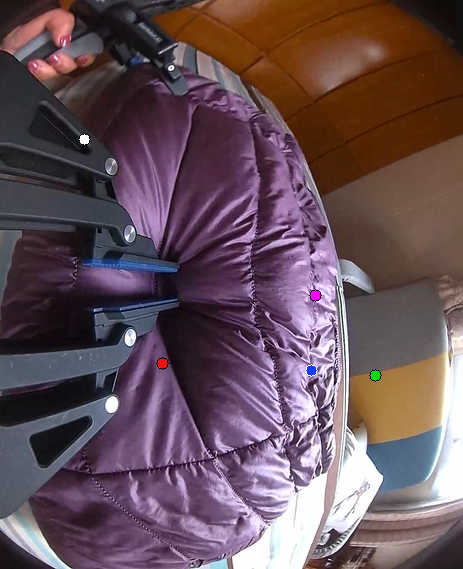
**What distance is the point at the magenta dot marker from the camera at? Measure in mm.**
176

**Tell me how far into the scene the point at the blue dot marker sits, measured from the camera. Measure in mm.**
160

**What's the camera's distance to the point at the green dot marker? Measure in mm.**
785

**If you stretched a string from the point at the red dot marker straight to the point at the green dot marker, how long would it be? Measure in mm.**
1055

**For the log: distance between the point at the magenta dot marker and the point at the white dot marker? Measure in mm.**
185

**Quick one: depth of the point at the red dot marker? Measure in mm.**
111

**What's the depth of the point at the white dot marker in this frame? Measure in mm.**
50

